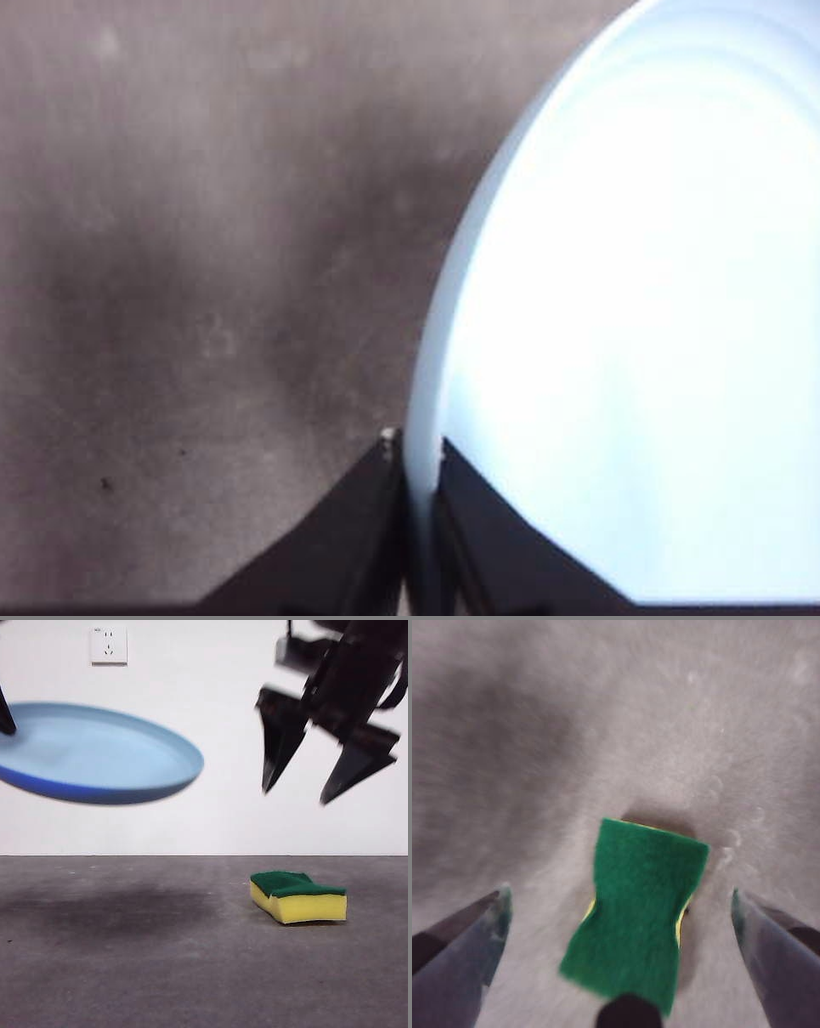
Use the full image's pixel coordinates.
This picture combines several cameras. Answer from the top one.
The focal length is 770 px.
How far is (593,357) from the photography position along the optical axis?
0.180 meters

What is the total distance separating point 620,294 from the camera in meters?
0.184

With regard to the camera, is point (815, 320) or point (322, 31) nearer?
point (815, 320)

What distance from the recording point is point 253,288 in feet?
1.090

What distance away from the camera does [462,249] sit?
0.412ft

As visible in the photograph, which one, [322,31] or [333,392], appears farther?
[322,31]

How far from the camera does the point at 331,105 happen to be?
378 mm

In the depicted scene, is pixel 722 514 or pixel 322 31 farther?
pixel 322 31

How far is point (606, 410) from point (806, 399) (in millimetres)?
78

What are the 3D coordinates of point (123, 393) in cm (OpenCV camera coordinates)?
(-11.2, 3.4, 30.3)

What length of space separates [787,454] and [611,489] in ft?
0.219

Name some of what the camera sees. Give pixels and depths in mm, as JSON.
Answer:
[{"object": "plate", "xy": [687, 302], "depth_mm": 197}]

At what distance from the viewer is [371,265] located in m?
0.350

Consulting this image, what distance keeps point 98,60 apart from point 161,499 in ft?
0.664

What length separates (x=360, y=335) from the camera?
1.100 feet

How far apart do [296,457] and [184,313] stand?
0.248ft

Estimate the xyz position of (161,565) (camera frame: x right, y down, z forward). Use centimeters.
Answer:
(-9.1, 9.4, 28.4)

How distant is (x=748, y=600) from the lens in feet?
0.668
